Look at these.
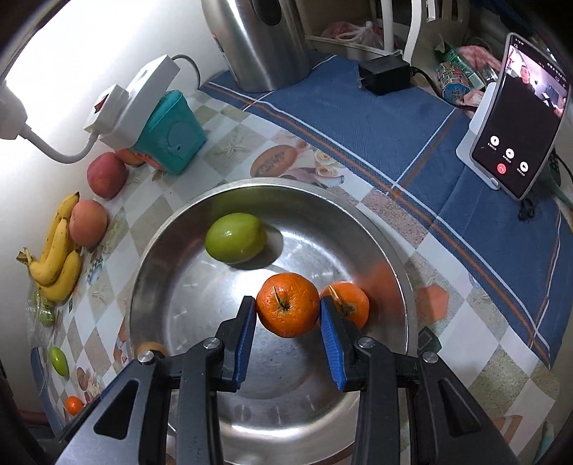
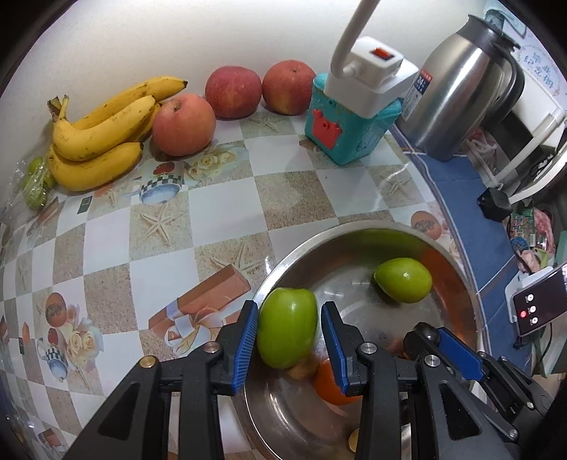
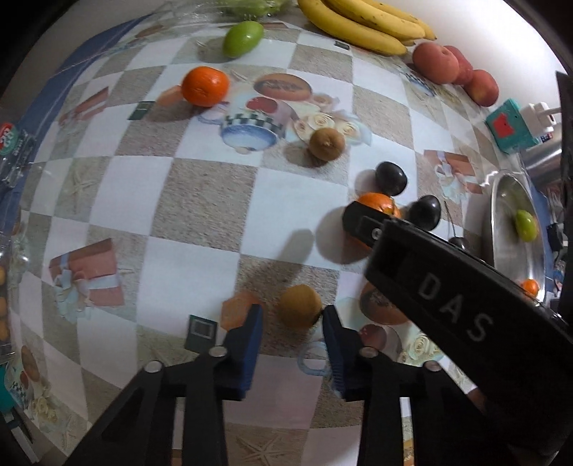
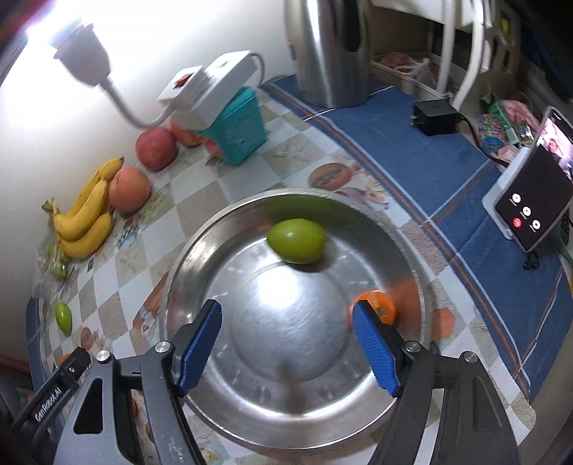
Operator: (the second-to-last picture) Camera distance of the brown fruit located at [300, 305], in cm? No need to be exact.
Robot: 12 cm
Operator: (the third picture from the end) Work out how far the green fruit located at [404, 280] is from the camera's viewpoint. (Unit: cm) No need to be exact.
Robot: 16 cm
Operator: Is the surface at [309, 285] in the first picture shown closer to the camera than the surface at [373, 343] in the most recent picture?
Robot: no
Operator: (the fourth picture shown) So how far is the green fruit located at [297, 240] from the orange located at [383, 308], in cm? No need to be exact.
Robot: 9 cm
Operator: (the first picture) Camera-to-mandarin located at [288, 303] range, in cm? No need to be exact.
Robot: 11 cm
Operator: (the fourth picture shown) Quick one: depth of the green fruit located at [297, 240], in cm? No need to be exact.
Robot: 18 cm
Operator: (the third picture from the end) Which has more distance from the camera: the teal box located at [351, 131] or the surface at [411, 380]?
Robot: the teal box located at [351, 131]
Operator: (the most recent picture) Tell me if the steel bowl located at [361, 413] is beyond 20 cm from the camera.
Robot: no
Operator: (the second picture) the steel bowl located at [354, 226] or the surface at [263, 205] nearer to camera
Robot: the steel bowl located at [354, 226]
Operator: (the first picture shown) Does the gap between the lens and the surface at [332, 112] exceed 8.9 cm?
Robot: yes
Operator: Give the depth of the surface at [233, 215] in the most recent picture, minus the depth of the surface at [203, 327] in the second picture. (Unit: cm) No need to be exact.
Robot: 5 cm
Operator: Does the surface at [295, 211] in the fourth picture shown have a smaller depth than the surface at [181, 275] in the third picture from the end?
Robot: no
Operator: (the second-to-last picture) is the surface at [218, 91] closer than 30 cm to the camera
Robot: yes
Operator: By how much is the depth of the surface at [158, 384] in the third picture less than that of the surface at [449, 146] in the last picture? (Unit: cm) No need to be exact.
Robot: 17 cm
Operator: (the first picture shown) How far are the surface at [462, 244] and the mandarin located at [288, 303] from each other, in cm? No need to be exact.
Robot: 16 cm
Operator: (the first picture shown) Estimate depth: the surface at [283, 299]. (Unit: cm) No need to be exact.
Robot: 11 cm
